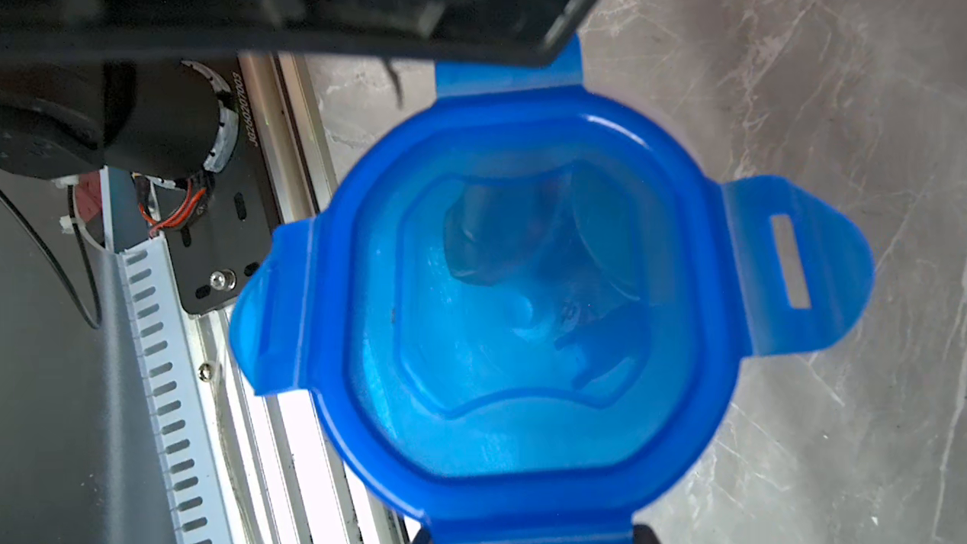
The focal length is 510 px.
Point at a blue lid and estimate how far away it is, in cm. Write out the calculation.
Position in the image: (523, 333)
Edges: (372, 488), (682, 149)
Span in pixels = √((682 − 372)² + (488 − 149)²) = 459 px
Physical span ≈ 8.2 cm
Depth = focal length × physical span / span in pixels = 510 × 8.2 / 459 = 9.1 cm
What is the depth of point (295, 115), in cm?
29.9
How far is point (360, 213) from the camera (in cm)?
10.5
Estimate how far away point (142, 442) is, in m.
0.308
